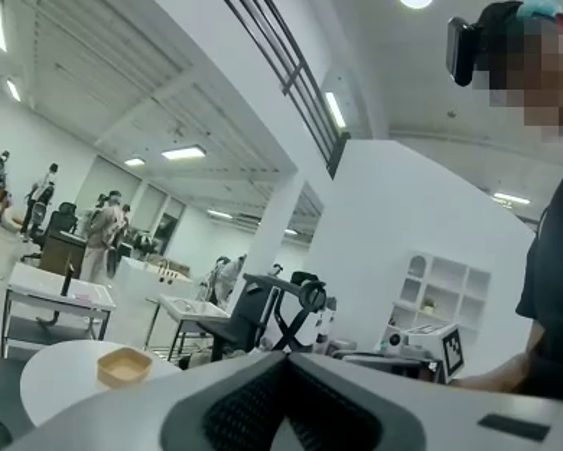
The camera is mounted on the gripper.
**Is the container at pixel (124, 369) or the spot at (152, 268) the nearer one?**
The container at pixel (124, 369) is nearer the lens.

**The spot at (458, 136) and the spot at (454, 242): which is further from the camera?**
I'd go with the spot at (458, 136).

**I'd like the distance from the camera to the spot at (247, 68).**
It's about 5.6 ft away.

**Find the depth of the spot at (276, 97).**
It's 6.7 ft away.

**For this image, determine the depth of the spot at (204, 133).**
It's about 10.1 ft away.

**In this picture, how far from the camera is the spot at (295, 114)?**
That's 7.7 ft.

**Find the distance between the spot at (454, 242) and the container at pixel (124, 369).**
Best guess: 10.1 ft.

